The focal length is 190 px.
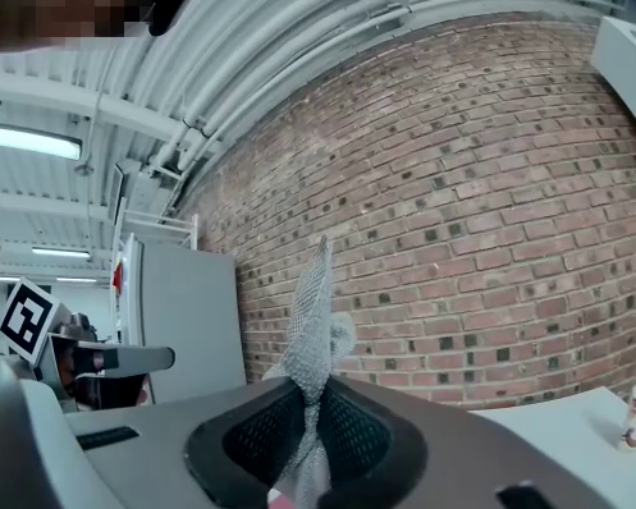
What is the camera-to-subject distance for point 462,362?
18.39 inches

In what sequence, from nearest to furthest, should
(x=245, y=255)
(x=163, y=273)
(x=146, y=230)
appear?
(x=163, y=273)
(x=245, y=255)
(x=146, y=230)

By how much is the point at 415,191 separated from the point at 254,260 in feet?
2.811

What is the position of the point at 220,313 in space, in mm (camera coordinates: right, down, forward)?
(-496, 294, 885)

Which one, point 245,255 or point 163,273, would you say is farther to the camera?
point 245,255

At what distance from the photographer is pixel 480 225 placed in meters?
0.513

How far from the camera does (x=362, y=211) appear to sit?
74.6cm

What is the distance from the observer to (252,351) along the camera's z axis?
970mm

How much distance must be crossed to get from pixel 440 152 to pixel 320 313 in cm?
79.4

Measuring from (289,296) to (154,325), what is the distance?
1.985 feet

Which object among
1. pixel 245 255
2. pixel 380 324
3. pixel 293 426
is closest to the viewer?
pixel 293 426

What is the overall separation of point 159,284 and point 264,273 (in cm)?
50.6

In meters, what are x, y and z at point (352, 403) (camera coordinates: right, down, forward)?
(0.015, 0.062, 0.067)

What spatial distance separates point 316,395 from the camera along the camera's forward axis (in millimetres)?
86

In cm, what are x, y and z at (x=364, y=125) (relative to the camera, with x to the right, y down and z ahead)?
(20.8, -58.9, 80.2)

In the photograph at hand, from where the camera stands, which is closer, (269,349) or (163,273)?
(163,273)

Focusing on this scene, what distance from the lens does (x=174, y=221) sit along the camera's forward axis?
1.358m

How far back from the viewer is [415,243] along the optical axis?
0.621m

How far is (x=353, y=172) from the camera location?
0.794 meters

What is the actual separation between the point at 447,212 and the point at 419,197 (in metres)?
0.111

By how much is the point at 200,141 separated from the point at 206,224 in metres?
0.665

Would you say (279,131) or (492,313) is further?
(279,131)

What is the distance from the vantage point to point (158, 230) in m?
1.274
